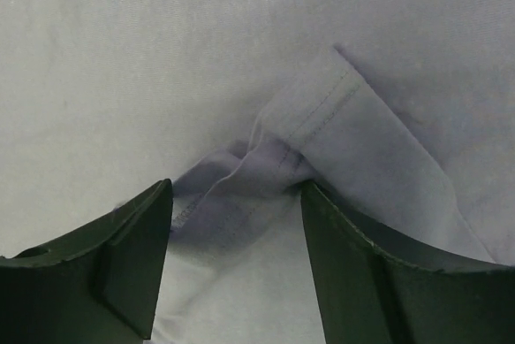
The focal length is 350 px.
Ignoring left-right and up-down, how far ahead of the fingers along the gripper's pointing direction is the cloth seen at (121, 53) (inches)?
2.3 inches
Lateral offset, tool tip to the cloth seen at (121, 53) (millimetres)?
55 millimetres left
